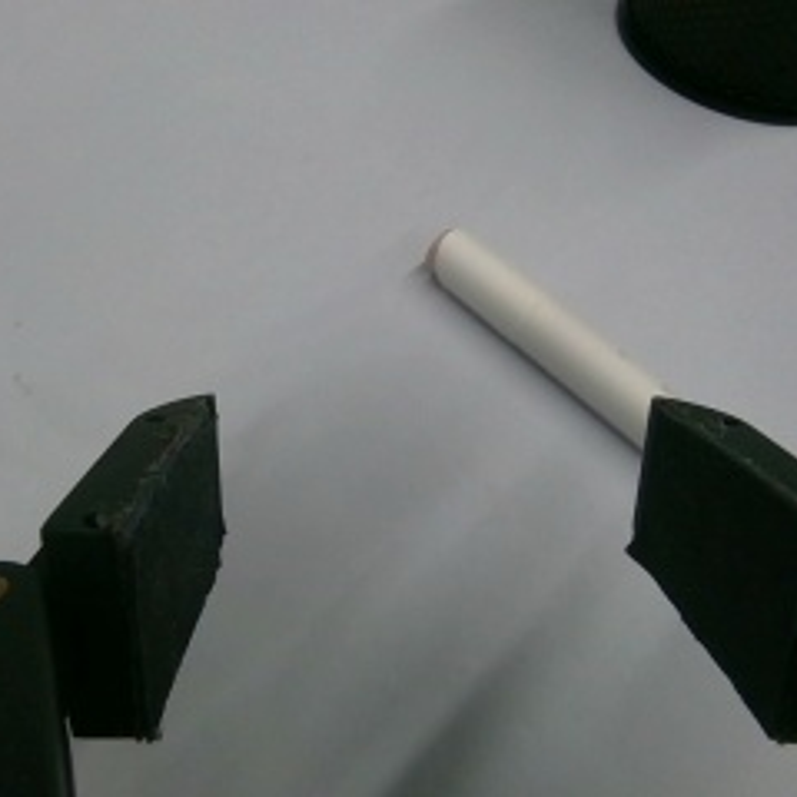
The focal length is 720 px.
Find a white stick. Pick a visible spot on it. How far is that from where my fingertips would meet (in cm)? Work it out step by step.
Where the fingertips would meet: pixel (430, 446), depth ≈ 11.4 cm
White stick: pixel (536, 333), depth ≈ 15.8 cm
Ahead = object depth − fingertip depth = 15.8 − 11.4 = 4.4 cm
Right of the fingertips ≈ 2.7 cm
Down from the fingertips ≈ -2.2 cm
Straight-line distance = √(ahead² + right² + down²) = √(4.4² + 2.7² + (-2.2)²) = 5.6 cm
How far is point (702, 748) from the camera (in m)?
0.13
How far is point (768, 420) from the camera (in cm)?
15.7
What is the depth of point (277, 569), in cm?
13.9
